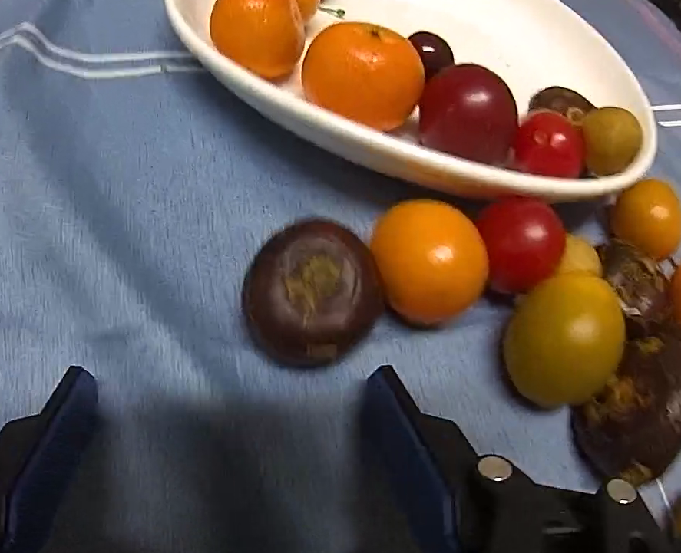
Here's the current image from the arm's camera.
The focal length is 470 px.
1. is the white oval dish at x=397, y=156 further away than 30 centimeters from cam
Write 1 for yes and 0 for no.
0
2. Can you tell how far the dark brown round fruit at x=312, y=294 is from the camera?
11.5 centimeters
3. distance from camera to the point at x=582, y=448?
13.2 centimeters
